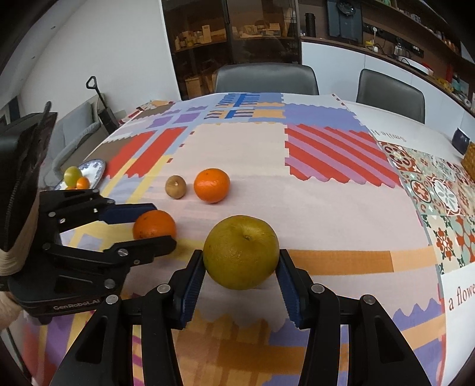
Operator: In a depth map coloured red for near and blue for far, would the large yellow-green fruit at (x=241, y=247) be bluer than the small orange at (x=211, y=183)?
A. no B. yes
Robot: A. no
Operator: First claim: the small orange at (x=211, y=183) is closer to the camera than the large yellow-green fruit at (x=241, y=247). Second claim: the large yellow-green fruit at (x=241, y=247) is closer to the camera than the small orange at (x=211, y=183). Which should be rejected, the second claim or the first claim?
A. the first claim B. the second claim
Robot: A. the first claim
